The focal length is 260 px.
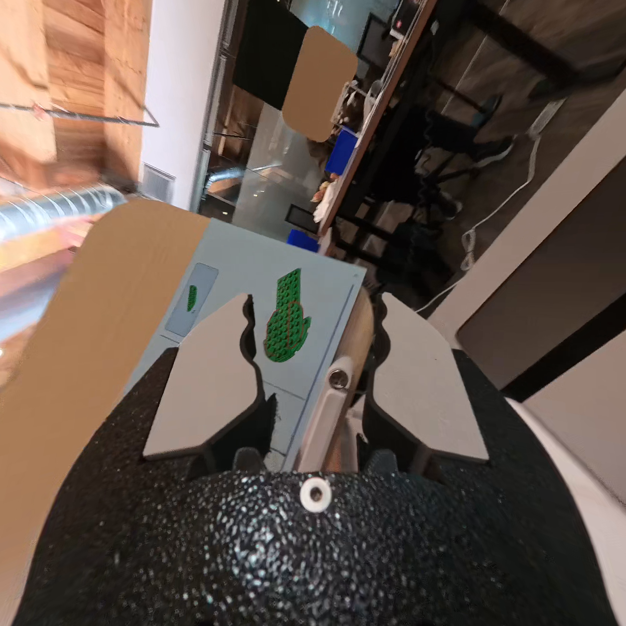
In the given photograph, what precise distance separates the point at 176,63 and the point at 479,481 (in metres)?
4.068

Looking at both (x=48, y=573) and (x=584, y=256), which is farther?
(x=584, y=256)

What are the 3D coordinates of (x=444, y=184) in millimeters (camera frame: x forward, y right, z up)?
(2113, 1061, 1032)

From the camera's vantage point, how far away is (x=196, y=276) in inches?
7.60

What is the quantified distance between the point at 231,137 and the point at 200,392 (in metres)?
4.076

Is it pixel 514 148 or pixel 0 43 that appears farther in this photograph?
pixel 0 43

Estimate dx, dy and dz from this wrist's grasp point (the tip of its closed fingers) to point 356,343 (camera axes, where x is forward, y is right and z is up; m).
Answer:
(0.033, 0.029, -0.030)

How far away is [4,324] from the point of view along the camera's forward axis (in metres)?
1.678

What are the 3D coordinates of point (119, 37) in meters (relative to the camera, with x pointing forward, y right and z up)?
(2.616, -1.928, 2.739)

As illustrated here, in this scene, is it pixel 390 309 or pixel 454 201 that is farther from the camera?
pixel 454 201

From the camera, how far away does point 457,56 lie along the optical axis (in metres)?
2.984

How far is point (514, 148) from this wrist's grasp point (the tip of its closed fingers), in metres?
2.002

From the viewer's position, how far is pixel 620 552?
13.8cm

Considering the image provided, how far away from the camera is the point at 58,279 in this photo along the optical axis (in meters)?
2.201

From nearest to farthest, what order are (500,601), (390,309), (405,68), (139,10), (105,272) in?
(500,601), (390,309), (105,272), (405,68), (139,10)

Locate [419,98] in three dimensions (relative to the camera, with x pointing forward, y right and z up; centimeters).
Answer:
(111.8, 45.5, 91.1)

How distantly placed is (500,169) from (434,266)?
64.3cm

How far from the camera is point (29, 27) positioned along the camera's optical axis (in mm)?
1733

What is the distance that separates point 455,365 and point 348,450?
0.435 m

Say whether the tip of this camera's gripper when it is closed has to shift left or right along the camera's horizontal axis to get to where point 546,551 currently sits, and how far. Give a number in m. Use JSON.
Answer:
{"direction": "right", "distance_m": 0.041}

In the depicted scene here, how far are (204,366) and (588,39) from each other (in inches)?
90.96

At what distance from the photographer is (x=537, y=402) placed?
20.7cm

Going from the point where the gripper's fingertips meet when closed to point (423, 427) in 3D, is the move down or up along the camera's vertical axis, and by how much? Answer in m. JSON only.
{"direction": "down", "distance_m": 0.038}

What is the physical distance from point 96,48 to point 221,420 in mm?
4215

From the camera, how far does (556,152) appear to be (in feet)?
3.969

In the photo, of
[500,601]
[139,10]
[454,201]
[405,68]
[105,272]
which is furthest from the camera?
[139,10]

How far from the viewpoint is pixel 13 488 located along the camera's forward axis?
175 millimetres
